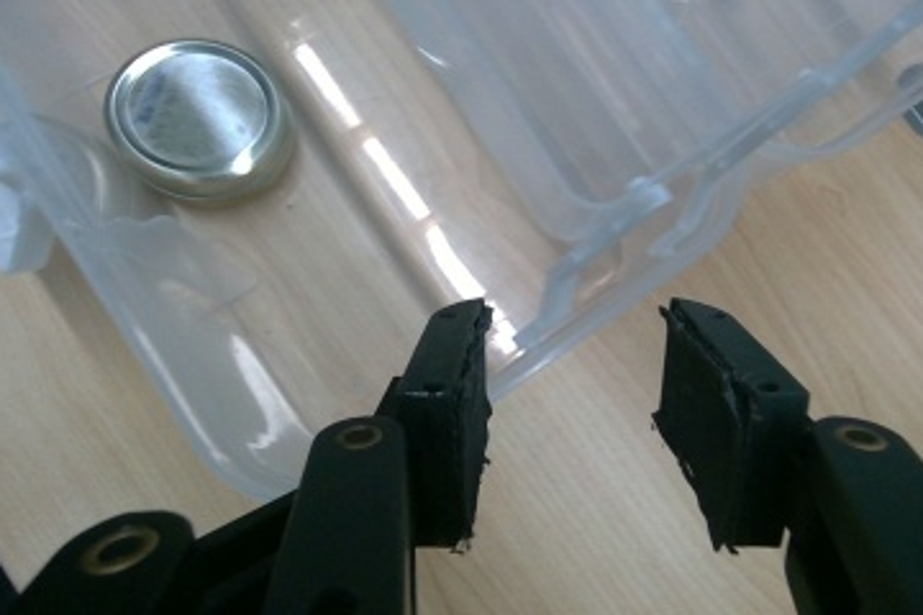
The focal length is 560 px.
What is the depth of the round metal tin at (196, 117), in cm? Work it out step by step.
Real size ≈ 7.2 cm
Opposite edges: (161, 47), (235, 196)
Size in pixels = sqrt((235 - 161)^2 + (196 - 47)^2) = 166 px
Depth = focal length * real size / size in pixels = 560 * 7.2 / 166 = 24.3 cm
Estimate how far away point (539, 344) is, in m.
0.27
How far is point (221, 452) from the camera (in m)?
0.24
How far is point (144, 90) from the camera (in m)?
0.23
